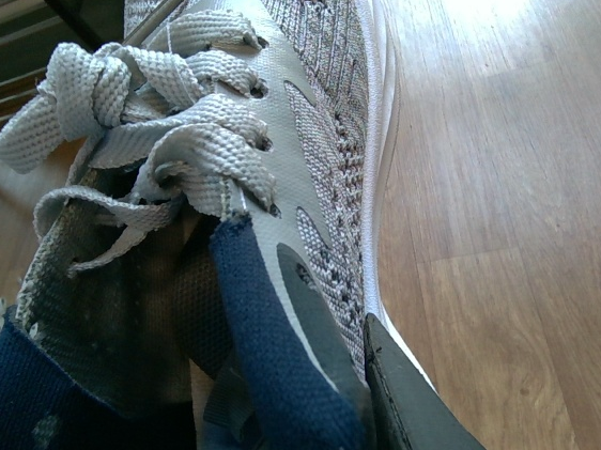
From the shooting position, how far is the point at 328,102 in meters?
0.116

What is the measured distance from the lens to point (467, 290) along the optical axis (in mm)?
487

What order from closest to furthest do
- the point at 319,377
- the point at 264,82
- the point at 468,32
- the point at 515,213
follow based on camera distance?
the point at 319,377 → the point at 264,82 → the point at 515,213 → the point at 468,32

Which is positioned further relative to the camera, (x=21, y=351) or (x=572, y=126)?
(x=572, y=126)

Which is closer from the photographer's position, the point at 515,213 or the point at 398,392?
the point at 398,392

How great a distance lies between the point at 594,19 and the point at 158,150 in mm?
721

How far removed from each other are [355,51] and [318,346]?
0.095 m

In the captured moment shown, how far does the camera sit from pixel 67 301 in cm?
8.7

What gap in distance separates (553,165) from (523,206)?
7.0 centimetres

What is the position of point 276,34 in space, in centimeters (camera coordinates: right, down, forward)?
(-0.6, -4.9, 11.1)

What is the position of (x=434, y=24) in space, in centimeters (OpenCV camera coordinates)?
(21.3, -31.9, 66.9)

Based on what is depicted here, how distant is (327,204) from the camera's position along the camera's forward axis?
0.091m

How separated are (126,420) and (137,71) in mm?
76

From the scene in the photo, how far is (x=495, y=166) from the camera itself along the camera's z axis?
1.751 ft

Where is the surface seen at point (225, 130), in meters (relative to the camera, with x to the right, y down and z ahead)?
(-0.013, -0.016, 0.075)

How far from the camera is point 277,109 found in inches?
3.68

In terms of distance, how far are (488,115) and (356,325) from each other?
22.37 inches

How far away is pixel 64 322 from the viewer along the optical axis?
0.285ft

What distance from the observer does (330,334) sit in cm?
7.2

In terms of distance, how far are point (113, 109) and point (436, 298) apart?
1.536ft

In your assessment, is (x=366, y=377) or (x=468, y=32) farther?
(x=468, y=32)

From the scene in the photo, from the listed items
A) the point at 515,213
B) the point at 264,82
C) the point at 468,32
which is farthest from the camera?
the point at 468,32

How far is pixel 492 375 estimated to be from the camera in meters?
0.440
